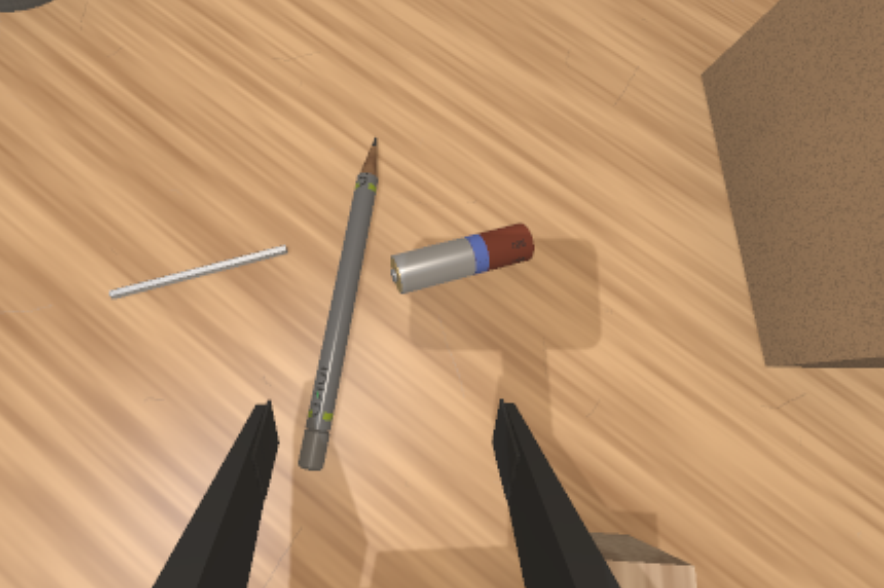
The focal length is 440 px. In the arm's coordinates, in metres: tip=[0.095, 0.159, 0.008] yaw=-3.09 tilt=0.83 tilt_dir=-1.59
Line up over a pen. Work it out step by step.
Pen: at (340, 319)
Spot straight below the gripper: (379, 418)
Error right in the image ≈ -0.014 m
Error up in the image ≈ 0.032 m
Image right, in the arm's axes = (cos(yaw), sin(yaw)) = (cos(-3.09), sin(-3.09)) = (-0.999, -0.052)
Image up, in the arm's axes = (-sin(yaw), cos(yaw)) = (0.052, -0.999)
Move = error right * image right + error up * image up = -0.014 * (-0.999, -0.052) + 0.032 * (0.052, -0.999) = (0.016, -0.031) m
New position = tip + move = (0.095, 0.159) + (0.016, -0.031) = (0.111, 0.128) m
Length of the move = sqrt(0.016^2 + (-0.031)^2) = 0.035 m
Lined up before moving (within 0.02 m)? 0.035 >= 0.02, so no
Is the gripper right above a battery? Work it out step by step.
Battery: at (461, 258)
Spot straight below the gripper: (379, 418)
Error right in the image ≈ 0.027 m
Error up in the image ≈ 0.053 m
Image right, in the arm's axes = (cos(yaw), sin(yaw)) = (cos(-3.09), sin(-3.09)) = (-0.999, -0.052)
Image up, in the arm's axes = (-sin(yaw), cos(yaw)) = (0.052, -0.999)
Move = error right * image right + error up * image up = 0.027 * (-0.999, -0.052) + 0.053 * (0.052, -0.999) = (-0.024, -0.054) m
New position = tip + move = (0.095, 0.159) + (-0.024, -0.054) = (0.071, 0.105) m
Length of the move = sqrt((-0.024)^2 + (-0.054)^2) = 0.059 m
Lined up (within 0.02 m)? 0.059 >= 0.02, so no
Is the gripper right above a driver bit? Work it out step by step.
Driver bit: at (198, 272)
Spot straight below the gripper: (379, 418)
Error right in the image ≈ -0.065 m
Error up in the image ≈ 0.049 m
Image right, in the arm's axes = (cos(yaw), sin(yaw)) = (cos(-3.09), sin(-3.09)) = (-0.999, -0.052)
Image up, in the arm's axes = (-sin(yaw), cos(yaw)) = (0.052, -0.999)
Move = error right * image right + error up * image up = -0.065 * (-0.999, -0.052) + 0.049 * (0.052, -0.999) = (0.067, -0.046) m
New position = tip + move = (0.095, 0.159) + (0.067, -0.046) = (0.162, 0.113) m
Length of the move = sqrt(0.067^2 + (-0.046)^2) = 0.081 m
Lined up (within 0.02 m)? 0.081 >= 0.02, so no
